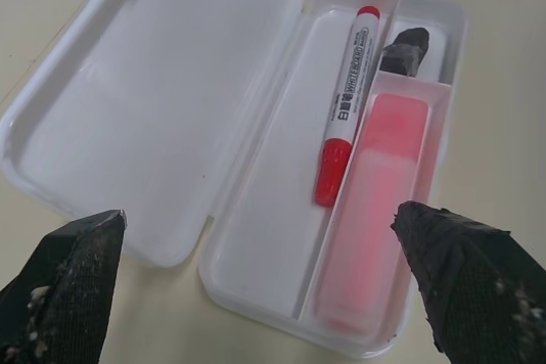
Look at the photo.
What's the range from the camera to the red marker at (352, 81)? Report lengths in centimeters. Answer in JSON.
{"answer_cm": 20.7}
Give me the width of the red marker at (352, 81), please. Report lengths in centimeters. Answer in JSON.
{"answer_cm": 1.4}
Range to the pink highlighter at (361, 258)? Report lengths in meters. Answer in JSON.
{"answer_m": 0.172}
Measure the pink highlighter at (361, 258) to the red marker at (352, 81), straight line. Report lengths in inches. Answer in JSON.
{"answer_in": 3.6}
